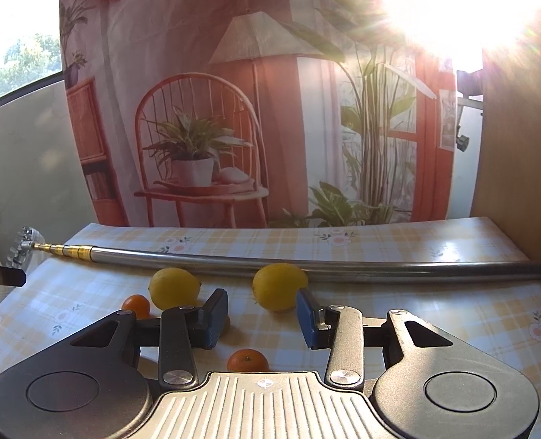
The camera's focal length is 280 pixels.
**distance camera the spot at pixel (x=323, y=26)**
about 54.0 cm

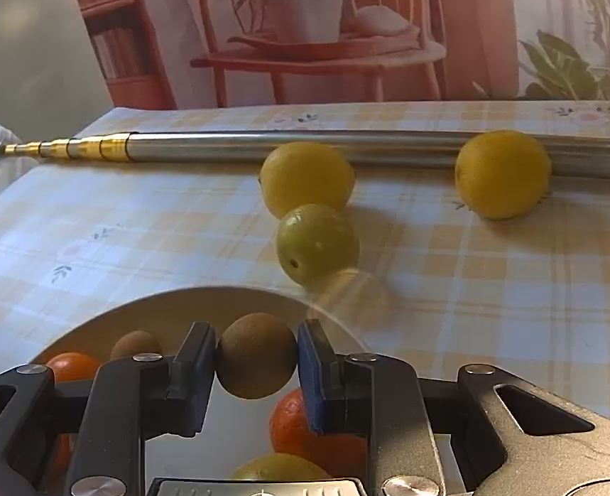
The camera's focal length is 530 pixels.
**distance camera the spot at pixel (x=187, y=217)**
about 40.3 cm

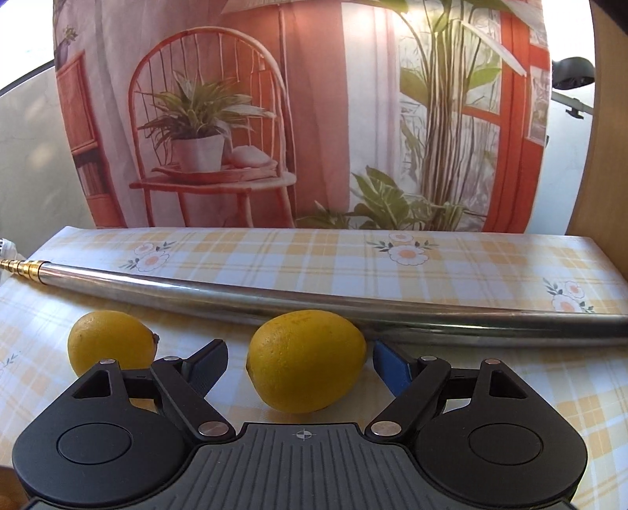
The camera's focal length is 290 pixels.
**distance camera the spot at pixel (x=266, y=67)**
about 44.0 cm

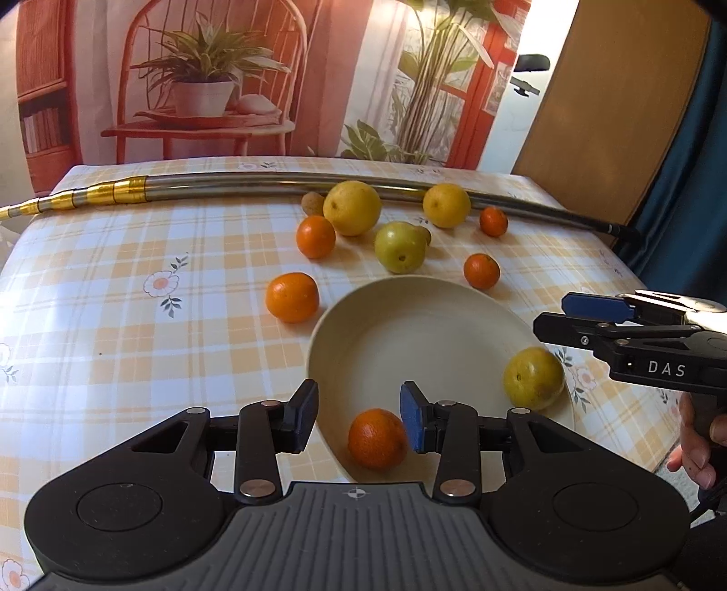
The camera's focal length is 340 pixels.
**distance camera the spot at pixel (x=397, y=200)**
about 40.9 cm

